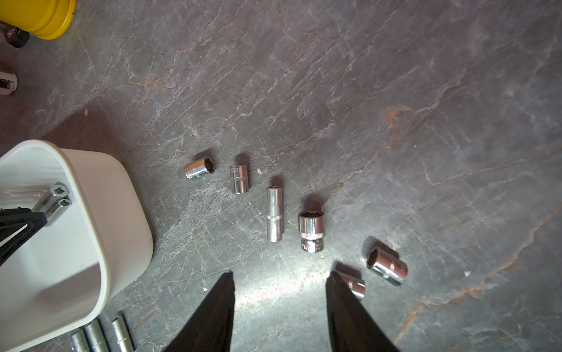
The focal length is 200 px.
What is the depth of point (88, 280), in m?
0.254
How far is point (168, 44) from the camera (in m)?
0.214
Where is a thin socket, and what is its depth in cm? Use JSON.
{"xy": [274, 216], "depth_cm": 18.5}
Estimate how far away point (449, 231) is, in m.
0.165
